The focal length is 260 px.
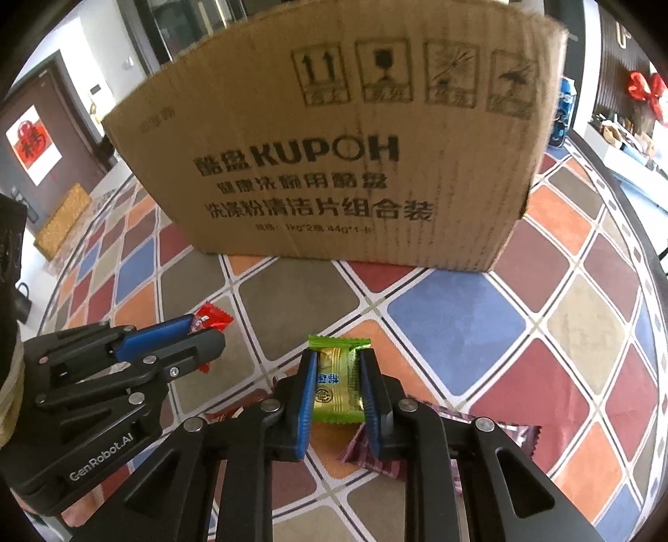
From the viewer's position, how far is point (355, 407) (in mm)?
109

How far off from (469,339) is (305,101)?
0.141 meters

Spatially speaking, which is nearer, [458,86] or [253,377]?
[458,86]

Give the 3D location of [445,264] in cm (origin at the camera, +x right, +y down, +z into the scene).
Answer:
(6.6, -1.4, 14.8)

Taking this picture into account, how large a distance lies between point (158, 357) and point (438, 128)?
0.485 ft

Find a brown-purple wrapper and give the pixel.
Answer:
(518, 436)

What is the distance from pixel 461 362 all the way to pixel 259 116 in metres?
0.153

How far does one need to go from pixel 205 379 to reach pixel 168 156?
0.139 meters

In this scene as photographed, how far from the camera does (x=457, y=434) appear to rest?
0.218 ft

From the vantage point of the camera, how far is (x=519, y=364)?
0.115 metres

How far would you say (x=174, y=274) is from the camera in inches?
8.03

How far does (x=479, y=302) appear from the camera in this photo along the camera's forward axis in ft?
0.461

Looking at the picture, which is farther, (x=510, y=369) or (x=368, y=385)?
(x=510, y=369)

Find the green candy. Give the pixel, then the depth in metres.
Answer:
[336,383], 0.113 metres

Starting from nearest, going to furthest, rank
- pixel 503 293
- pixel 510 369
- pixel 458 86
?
pixel 458 86 → pixel 510 369 → pixel 503 293

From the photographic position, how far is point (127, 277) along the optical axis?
224 mm

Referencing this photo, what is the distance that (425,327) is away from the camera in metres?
0.140

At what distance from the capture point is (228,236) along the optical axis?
0.557 feet

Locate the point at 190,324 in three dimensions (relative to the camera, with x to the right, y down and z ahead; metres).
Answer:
(-0.087, 0.023, 0.134)
